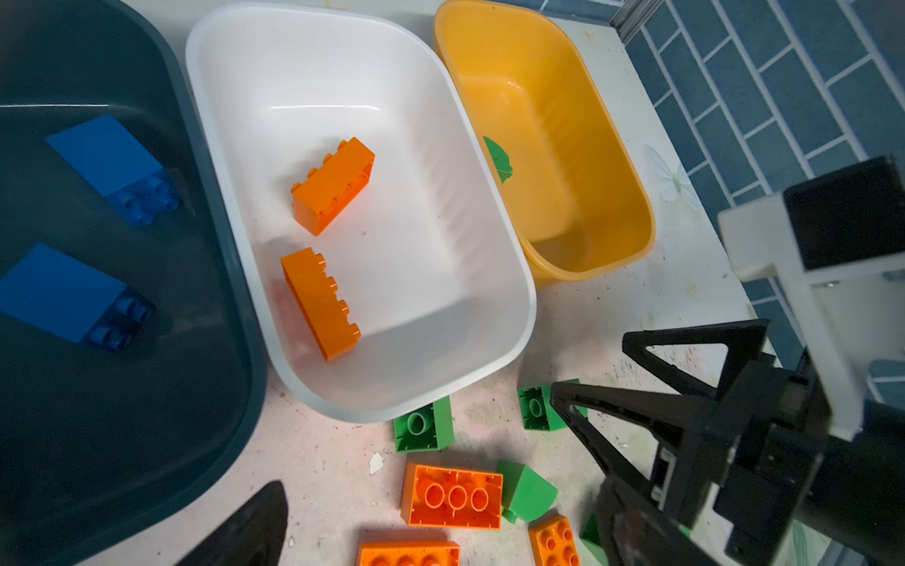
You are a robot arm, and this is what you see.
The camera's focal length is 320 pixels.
Operator: From the camera's own point of view, is the white tub at pixel [303, 79] toward its left or right?
A) right
B) left
Robot: B) left
Operator: Measuring x from the photo's centre, increasing to the left, is the white tub at pixel [303, 79]'s horizontal error positive or negative?
A) positive
B) negative
Robot: A) positive
